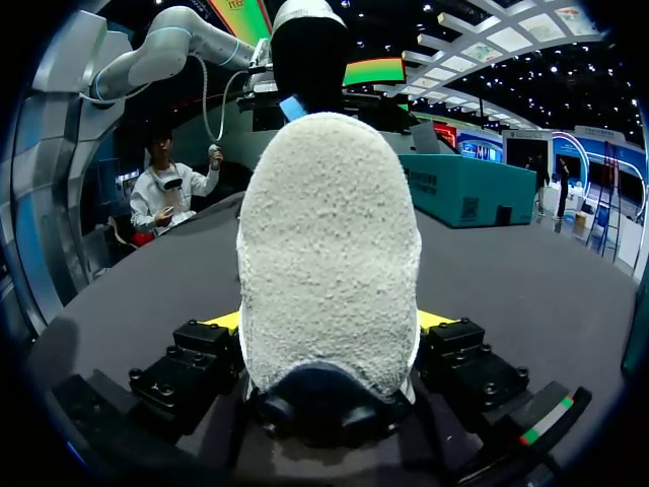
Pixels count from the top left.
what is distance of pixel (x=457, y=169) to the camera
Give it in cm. 33.6 centimeters.
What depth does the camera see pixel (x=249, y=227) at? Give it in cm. 6.6 centimeters.
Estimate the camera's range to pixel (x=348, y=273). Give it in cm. 6.1 centimeters.
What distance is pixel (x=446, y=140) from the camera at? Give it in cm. 244.0 centimeters.
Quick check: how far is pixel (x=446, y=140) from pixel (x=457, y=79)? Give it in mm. 4961 millimeters.
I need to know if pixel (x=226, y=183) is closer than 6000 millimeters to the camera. Yes.
